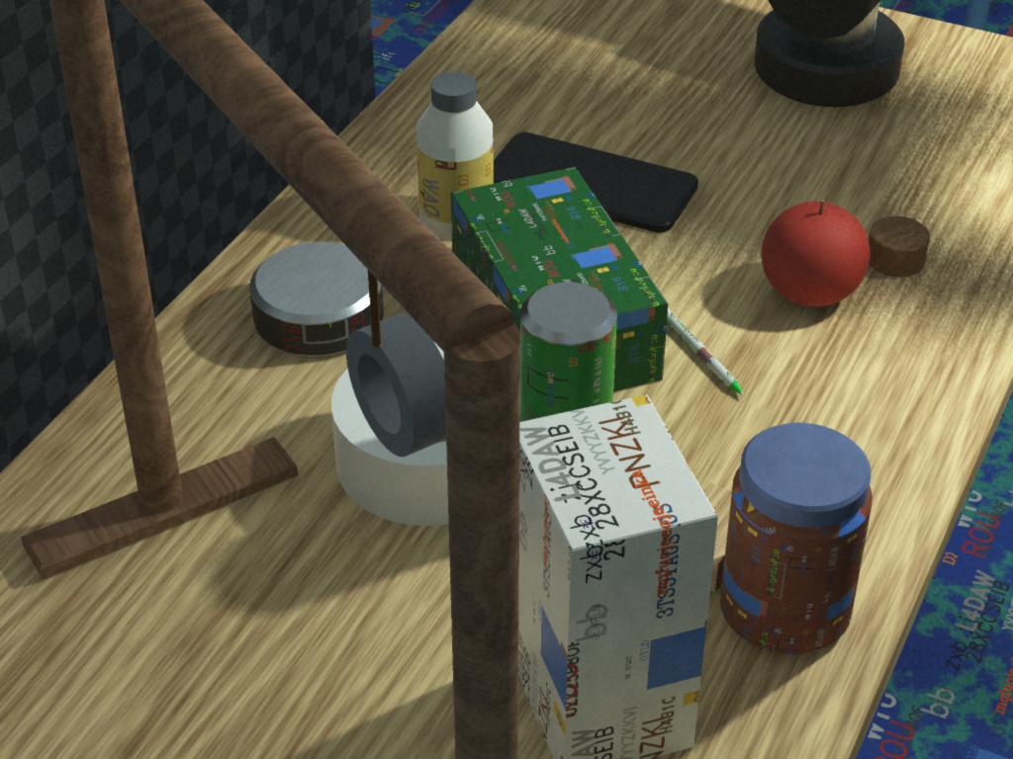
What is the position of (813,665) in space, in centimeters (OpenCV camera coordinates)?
(16.5, 15.4, 99.8)

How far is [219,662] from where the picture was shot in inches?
39.34

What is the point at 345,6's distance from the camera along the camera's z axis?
5.703 ft

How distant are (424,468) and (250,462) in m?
0.118

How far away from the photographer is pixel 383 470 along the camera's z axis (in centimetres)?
105.6

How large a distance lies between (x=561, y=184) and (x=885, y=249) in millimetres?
222

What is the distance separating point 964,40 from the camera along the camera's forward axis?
1490 mm

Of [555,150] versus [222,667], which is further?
[555,150]

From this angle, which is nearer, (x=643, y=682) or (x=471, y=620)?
(x=471, y=620)

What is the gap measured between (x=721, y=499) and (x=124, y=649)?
13.51 inches

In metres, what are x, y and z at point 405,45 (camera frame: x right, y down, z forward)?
(-0.148, -0.488, 2.716)

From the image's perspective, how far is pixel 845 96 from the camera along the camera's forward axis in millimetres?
1405

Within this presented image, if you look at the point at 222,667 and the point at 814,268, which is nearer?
the point at 222,667

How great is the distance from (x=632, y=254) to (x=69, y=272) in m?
0.505

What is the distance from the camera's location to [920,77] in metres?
1.447

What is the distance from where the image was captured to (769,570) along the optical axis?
0.961 meters

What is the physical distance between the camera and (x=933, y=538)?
3.510 ft
